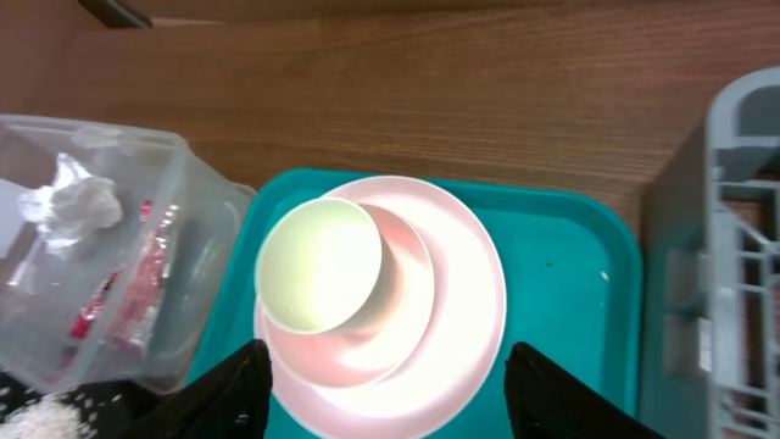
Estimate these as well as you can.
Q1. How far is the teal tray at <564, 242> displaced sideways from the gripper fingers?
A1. 118 millimeters to the right

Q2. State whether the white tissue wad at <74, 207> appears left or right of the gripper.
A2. left

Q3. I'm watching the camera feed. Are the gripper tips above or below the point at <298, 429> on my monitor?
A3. above

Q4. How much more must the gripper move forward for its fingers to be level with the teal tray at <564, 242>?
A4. 163 millimeters

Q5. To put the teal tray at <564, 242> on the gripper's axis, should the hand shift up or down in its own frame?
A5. down

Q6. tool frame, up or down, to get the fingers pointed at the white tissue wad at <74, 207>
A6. down

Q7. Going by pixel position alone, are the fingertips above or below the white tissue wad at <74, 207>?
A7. below

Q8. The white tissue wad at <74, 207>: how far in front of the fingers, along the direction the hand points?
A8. 263 millimeters

